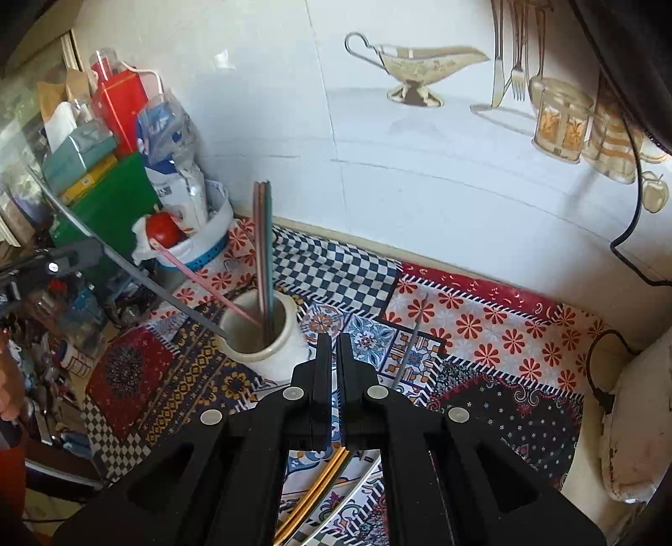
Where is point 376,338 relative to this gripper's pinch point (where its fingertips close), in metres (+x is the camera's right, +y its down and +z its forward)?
(0.062, 0.044, 0.202)

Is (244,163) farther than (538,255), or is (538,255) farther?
(244,163)

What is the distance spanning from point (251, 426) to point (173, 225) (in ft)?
1.433

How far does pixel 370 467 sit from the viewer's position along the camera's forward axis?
0.229 metres

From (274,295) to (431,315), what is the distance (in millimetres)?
211

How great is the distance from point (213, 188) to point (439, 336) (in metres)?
0.442

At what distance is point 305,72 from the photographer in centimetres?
21.7

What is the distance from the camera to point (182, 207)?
347mm

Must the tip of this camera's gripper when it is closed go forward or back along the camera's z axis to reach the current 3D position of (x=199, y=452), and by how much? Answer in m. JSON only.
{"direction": "back", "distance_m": 0.081}

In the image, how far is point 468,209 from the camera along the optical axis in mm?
253

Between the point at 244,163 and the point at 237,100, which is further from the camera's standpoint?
the point at 244,163

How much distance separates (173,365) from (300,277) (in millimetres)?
259

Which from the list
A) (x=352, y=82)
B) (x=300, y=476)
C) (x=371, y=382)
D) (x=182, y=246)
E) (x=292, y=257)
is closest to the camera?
(x=371, y=382)

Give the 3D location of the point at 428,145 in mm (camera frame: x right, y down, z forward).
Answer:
(101, -133, 224)

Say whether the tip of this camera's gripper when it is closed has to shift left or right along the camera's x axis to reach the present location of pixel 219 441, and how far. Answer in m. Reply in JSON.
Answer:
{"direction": "left", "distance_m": 0.030}

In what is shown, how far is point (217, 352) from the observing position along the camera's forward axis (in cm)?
35.4

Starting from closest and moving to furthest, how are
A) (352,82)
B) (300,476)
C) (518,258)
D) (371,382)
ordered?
(371,382) < (352,82) < (300,476) < (518,258)

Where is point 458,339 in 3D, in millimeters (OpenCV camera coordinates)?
(170, 82, 304)

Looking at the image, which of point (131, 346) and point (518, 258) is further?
point (131, 346)

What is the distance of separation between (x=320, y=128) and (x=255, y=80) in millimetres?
111

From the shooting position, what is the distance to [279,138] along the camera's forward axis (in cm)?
31.4

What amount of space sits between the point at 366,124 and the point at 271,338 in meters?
0.263

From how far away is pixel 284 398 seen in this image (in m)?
0.074

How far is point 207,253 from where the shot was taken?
436 millimetres

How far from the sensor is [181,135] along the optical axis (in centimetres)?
30.7

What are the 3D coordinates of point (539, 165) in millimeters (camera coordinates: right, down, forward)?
(198, -105, 166)

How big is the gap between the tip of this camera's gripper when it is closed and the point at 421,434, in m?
0.076
